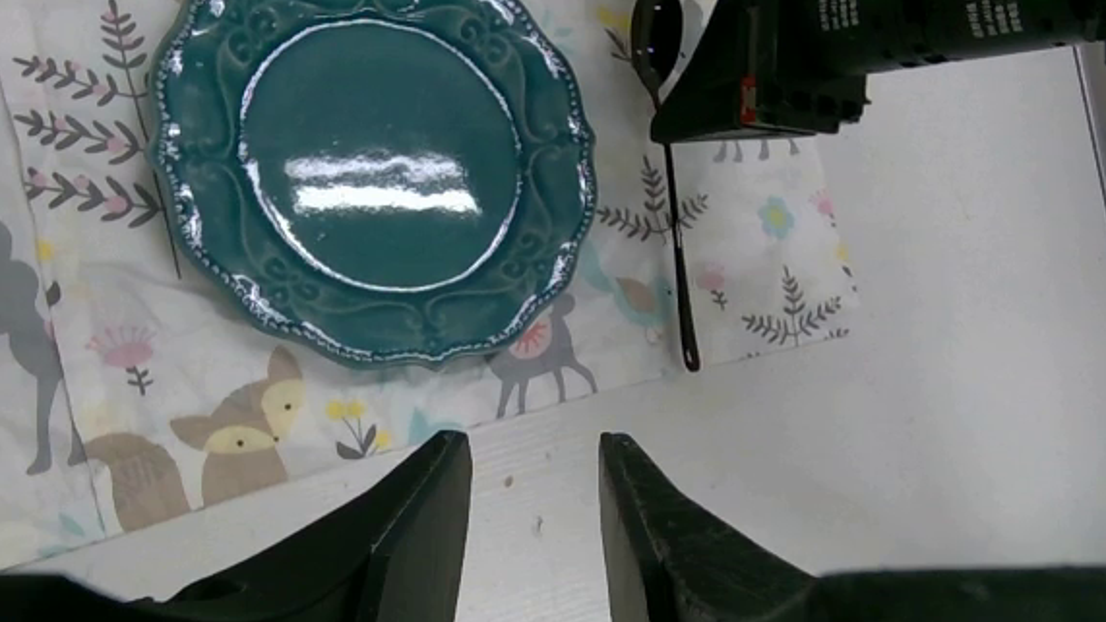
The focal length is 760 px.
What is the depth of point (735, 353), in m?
0.44
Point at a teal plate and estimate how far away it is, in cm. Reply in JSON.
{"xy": [370, 154], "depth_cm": 35.2}
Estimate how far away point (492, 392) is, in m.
0.37
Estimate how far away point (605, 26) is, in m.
0.42
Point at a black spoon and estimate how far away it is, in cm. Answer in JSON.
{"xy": [659, 12], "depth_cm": 40.6}
